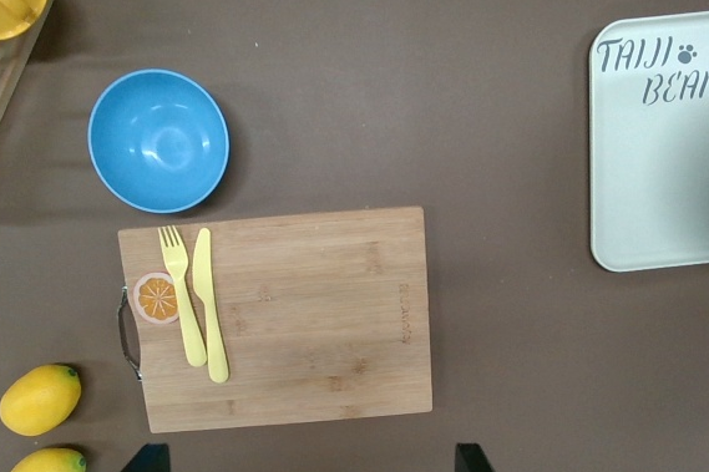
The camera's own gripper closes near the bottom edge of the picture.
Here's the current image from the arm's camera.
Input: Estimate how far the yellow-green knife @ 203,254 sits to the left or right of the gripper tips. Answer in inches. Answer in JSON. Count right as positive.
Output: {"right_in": -5.6}
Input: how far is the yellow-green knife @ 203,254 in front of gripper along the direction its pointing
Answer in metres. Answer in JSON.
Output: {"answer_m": 0.362}
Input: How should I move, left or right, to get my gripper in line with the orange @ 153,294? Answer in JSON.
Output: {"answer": "left"}
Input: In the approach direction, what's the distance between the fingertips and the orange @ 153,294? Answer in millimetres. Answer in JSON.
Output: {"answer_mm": 364}
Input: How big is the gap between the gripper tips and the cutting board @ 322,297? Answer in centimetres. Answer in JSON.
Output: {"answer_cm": 37.2}
